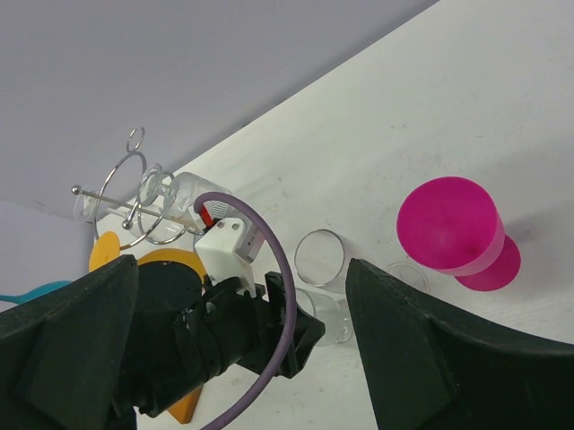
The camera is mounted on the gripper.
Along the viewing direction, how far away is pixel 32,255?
89.5 cm.
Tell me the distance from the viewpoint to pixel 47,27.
52.7 cm.
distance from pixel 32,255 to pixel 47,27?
59.4 cm.
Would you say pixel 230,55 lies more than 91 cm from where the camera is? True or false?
False.
